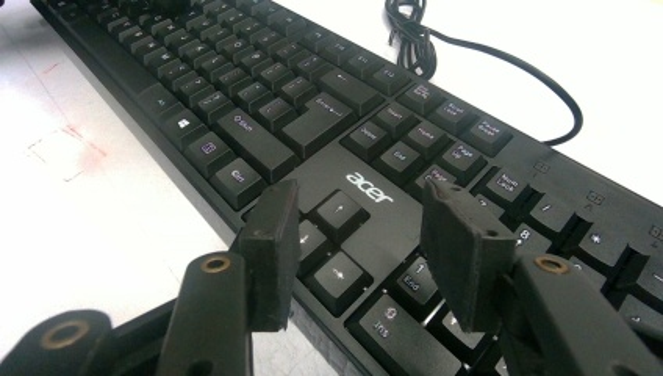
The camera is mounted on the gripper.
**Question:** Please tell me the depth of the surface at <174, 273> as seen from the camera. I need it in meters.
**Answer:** 0.142m

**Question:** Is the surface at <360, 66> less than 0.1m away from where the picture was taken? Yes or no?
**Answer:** no

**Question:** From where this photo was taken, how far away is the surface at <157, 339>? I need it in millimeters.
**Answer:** 63mm

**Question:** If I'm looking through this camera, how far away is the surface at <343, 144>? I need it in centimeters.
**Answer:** 16.1cm

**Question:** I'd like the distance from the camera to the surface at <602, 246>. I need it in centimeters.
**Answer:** 12.1cm

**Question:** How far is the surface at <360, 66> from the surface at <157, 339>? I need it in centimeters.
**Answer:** 16.4cm

